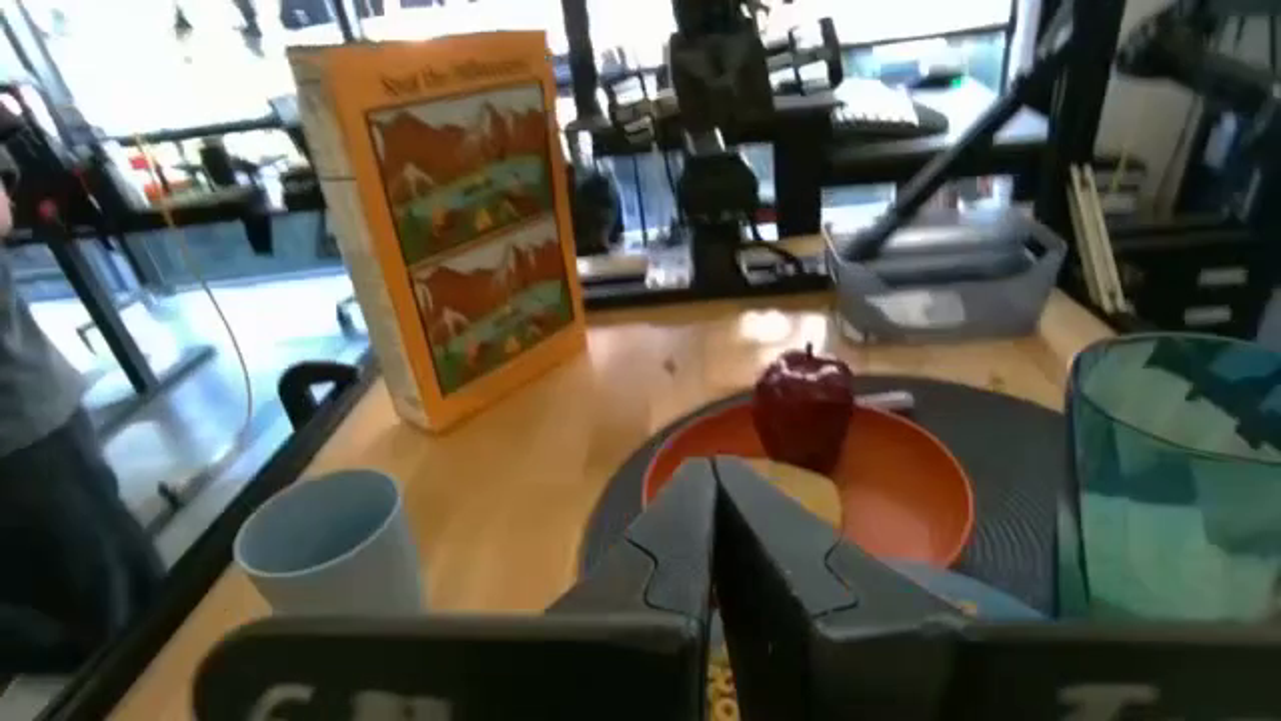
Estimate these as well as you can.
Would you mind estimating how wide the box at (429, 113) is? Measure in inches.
8.2

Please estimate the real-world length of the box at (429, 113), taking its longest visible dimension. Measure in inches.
11.8

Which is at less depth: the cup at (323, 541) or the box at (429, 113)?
cup

